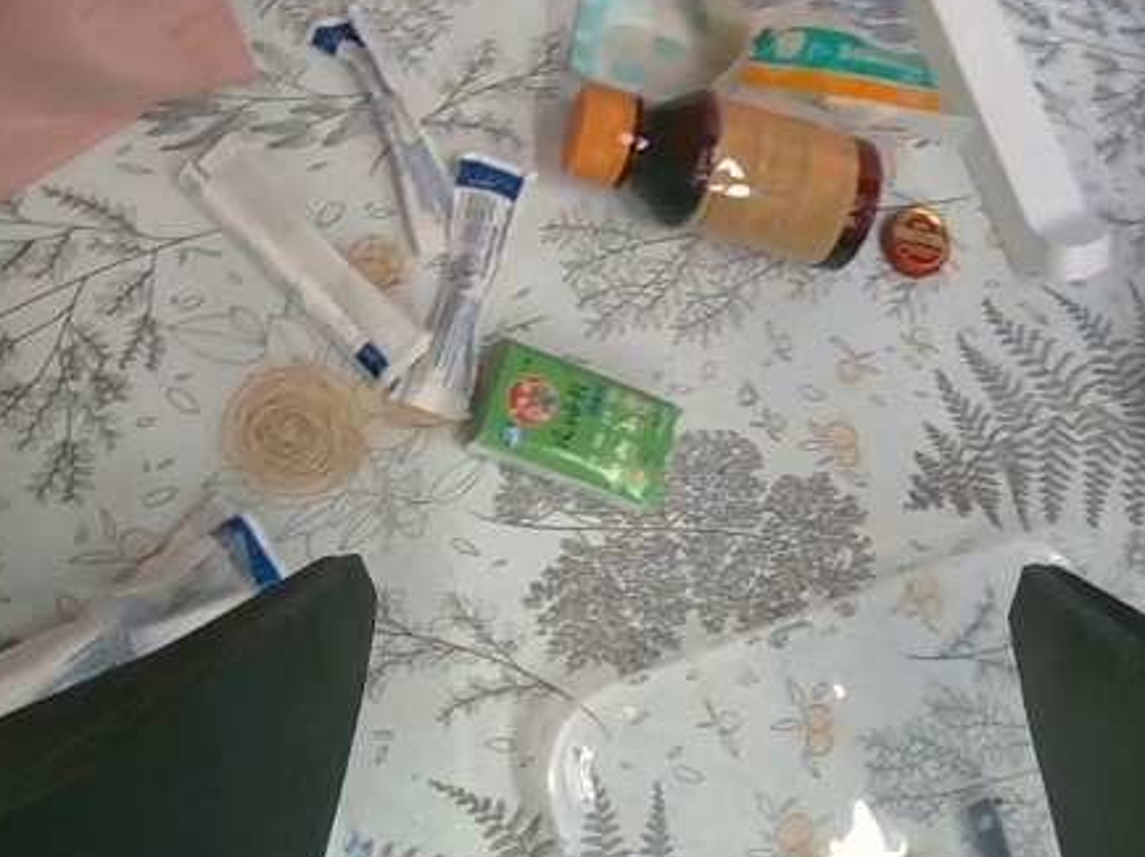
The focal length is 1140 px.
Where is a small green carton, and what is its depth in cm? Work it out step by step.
Position in the image: (571, 428)
Opposite edges: (477, 390), (668, 460)
Span in the image = √((668 − 477)² + (460 − 390)²) = 203 px
True span ≈ 6.1 cm
Depth = focal length × true span ÷ span in the image = 1140 × 6.1 ÷ 203 = 34.3 cm
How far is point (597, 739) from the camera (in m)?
0.345
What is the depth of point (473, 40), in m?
0.370
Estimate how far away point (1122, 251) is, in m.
0.460
